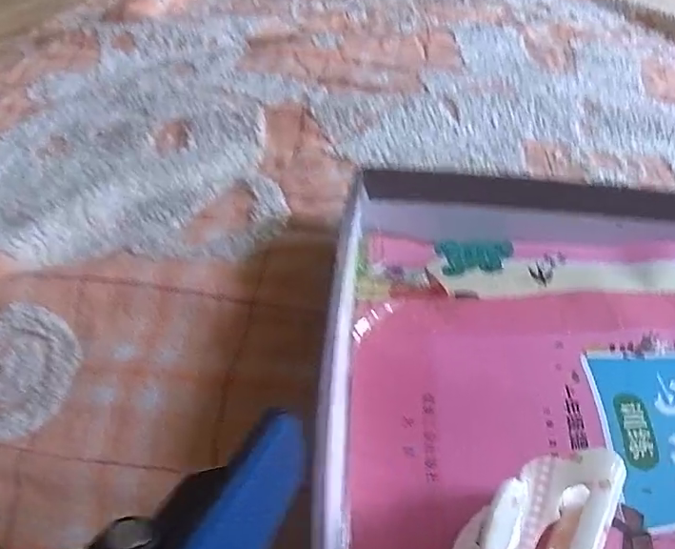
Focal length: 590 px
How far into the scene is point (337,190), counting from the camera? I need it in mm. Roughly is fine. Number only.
307
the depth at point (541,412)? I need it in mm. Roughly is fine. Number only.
202
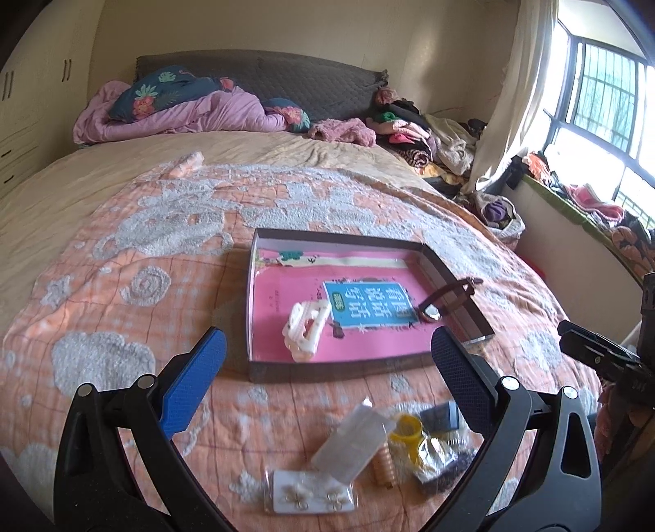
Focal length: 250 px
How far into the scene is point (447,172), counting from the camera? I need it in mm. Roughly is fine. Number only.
1609
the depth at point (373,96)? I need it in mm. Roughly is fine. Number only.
1751
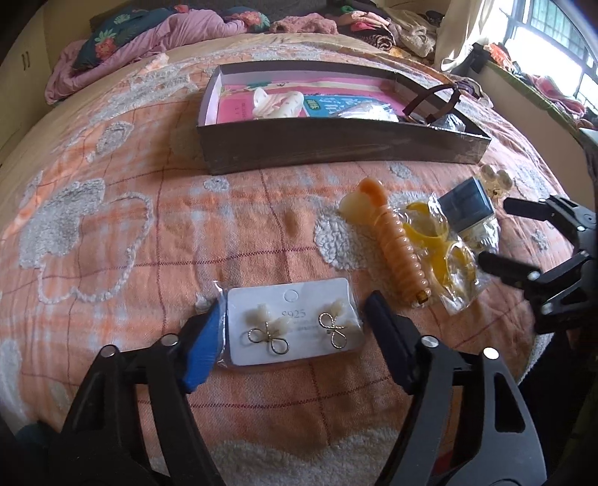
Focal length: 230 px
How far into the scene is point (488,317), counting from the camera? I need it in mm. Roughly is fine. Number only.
111
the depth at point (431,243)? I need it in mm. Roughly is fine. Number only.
131
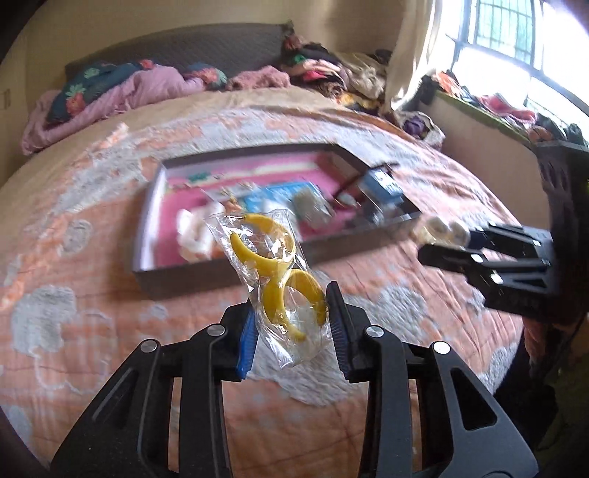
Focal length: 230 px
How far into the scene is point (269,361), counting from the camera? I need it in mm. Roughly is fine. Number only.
149
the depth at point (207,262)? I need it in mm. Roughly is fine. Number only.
161
